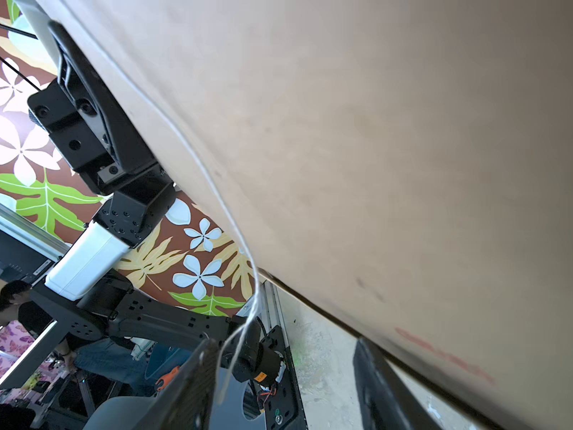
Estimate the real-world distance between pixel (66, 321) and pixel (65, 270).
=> About 9.4 centimetres
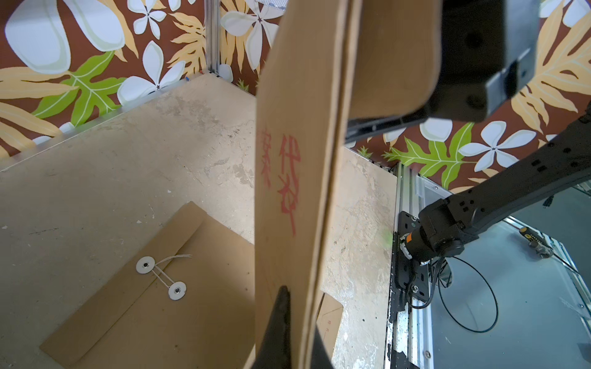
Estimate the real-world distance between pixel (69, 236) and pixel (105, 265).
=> About 7.5 centimetres
